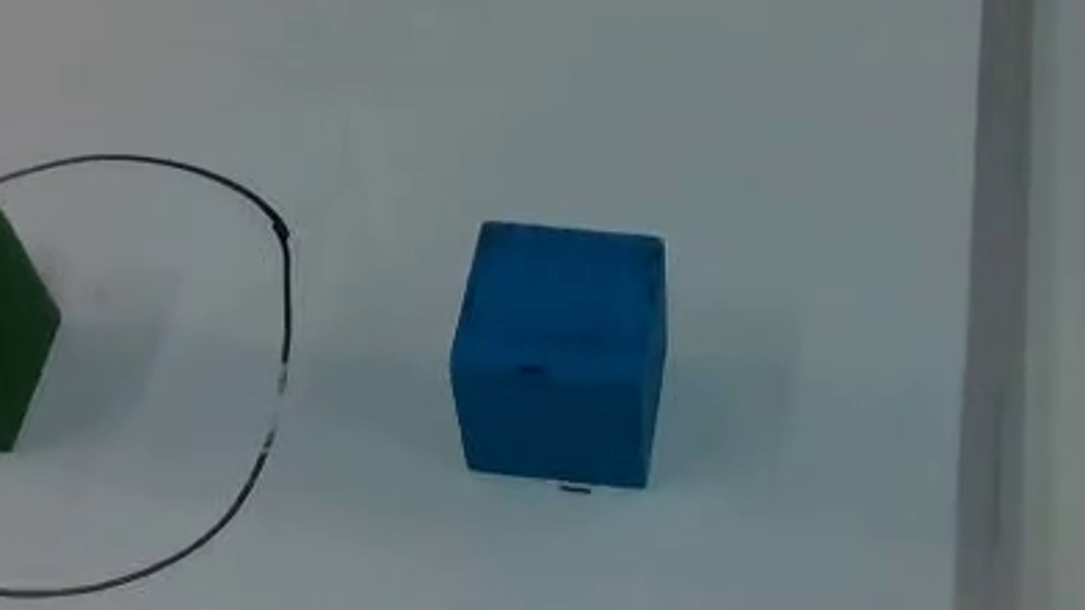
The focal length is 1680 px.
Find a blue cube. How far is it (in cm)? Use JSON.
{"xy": [556, 351], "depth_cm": 41.9}
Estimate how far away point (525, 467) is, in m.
0.453
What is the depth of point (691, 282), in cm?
49.4
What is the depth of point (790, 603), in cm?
43.4
